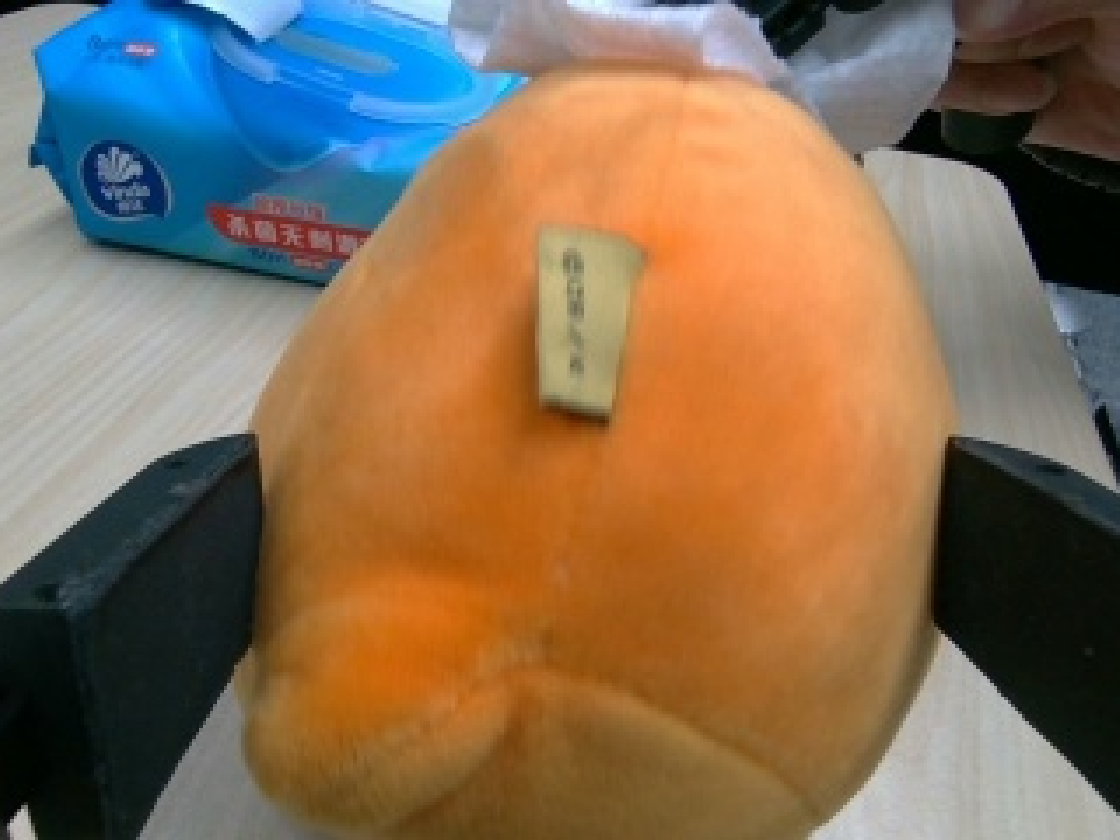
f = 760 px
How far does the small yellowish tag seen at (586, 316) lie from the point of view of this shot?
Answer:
About 7.5 cm
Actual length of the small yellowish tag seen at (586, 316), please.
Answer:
About 1.9 cm
